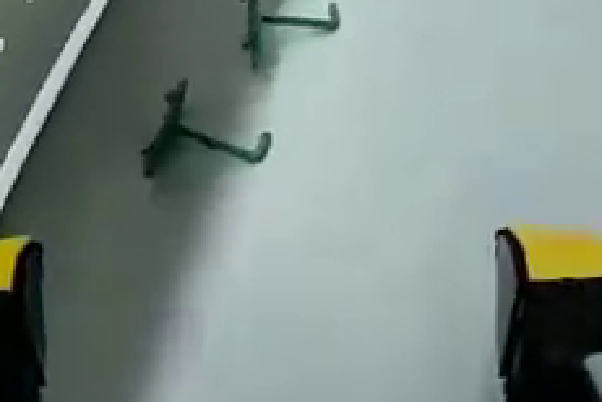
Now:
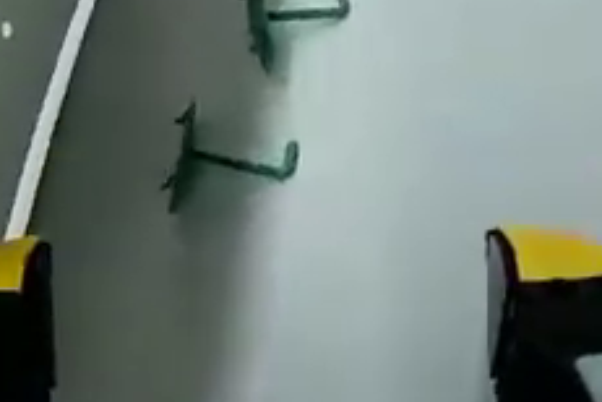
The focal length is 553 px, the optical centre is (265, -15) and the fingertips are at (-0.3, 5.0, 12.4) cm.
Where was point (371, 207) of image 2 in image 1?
[335, 197]
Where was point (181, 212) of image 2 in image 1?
[155, 178]
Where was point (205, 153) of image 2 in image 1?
[186, 128]
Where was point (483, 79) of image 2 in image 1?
[460, 98]
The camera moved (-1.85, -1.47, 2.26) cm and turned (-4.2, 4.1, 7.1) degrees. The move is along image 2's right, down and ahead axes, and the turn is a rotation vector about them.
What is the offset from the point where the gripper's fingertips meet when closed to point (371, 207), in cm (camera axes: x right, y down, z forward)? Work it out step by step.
In image 1: (335, 197)
Lens distortion: large, but it has little effect on this depth
Without the rotation = (335, 197) rotated by (4.2, -4.1, -7.1) degrees = (316, 143)
Parallax in y = 143 - 207 = -64 px
Pixels from centre = 143 - (-15) = 158 px
Depth = (focal length * move down - pixels from centre * move ahead) / parallax = (553 * (-1.47) - 158 * 2.26) / (-64) = (-812.91 - 357.08) / (-64) = -1169.99 / (-64) = 18.3 cm
Right of the camera ~ 3.8 cm
Down from the camera ~ 7.9 cm
From the fingertips = (right, down, depth) - fingertips = (3.8, 7.9, 18.3) - (-0.3, 5.0, 12.4) = (4.1, 2.9, 5.9) cm
If I closed now, would that point be between the fingertips? no
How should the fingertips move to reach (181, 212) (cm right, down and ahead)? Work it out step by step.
In image 1: (155, 178)
Lens distortion: large, but it has little effect on this depth
Without the rotation = (155, 178) rotated by (4.2, -4.1, -7.1) degrees = (139, 151)
Parallax in y = 151 - 212 = -61 px
Pixels from centre = 151 - (-15) = 166 px
Depth = (focal length * move down - pixels from centre * move ahead) / parallax = (553 * (-1.47) - 166 * 2.26) / (-61) = (-812.91 - 375.16) / (-61) = -1188.07 / (-61) = 19.5 cm
Right of the camera ~ -3.2 cm
Down from the camera ~ 8.6 cm
From the fingertips = (right, down, depth) - fingertips = (-3.2, 8.6, 19.5) - (-0.3, 5.0, 12.4) = (-2.9, 3.6, 7.1) cm
If I closed now, would that point be between the fingertips? no
